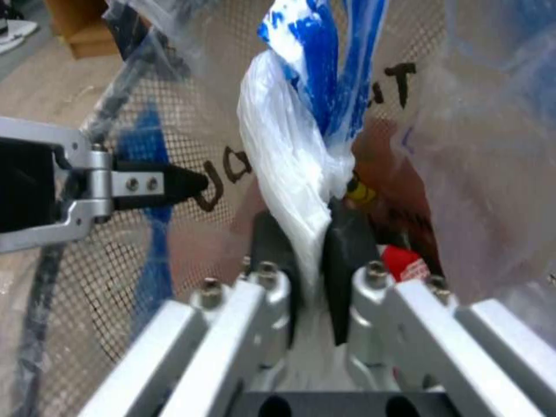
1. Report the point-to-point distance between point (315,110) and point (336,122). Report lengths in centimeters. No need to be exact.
1 cm
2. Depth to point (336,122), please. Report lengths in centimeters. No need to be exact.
12 cm
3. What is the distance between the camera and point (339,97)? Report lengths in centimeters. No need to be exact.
12 cm
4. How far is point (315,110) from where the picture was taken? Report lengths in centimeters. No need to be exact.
11 cm
